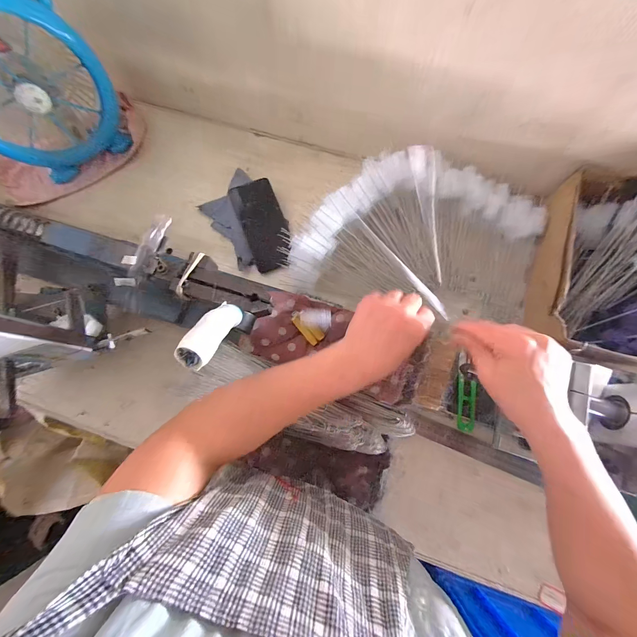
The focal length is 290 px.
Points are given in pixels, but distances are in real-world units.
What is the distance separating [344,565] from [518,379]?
0.22m

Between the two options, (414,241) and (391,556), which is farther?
(414,241)

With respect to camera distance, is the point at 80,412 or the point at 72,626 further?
the point at 80,412

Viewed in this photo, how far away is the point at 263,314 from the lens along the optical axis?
0.33 meters

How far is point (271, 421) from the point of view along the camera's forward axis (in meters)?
0.30

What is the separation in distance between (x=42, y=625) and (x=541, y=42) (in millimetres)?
648

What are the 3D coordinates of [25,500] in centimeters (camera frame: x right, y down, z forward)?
(-54.9, 34.1, 54.4)

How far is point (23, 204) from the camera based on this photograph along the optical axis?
22.98 inches

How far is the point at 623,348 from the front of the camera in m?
0.41

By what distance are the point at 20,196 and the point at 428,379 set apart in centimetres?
83.6

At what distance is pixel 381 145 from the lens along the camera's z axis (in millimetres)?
498

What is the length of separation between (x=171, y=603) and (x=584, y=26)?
0.63 metres

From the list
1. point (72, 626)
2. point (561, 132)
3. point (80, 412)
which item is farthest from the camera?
point (80, 412)

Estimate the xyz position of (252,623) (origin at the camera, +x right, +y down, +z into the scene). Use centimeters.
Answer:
(-3.9, 18.0, 17.1)

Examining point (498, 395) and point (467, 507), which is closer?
point (498, 395)

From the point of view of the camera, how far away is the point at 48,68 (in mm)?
461

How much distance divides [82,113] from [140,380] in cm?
51.8

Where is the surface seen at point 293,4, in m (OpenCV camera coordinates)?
(-0.032, -0.398, 0.367)

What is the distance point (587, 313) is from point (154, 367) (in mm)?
672

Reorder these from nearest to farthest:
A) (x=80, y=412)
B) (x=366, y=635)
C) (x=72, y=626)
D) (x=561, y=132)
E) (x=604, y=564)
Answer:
(x=72, y=626)
(x=366, y=635)
(x=604, y=564)
(x=561, y=132)
(x=80, y=412)

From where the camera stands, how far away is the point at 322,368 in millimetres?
306

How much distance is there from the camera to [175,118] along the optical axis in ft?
1.79

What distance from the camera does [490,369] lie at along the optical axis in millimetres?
282
